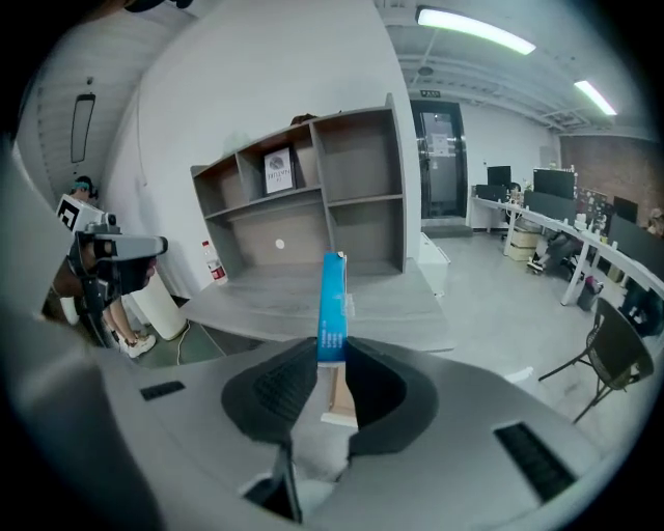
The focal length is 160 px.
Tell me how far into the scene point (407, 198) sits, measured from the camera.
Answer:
~53.6 centimeters
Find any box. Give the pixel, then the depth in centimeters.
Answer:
(333, 302), 12.1 centimeters
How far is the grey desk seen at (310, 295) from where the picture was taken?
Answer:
~52.1 centimeters
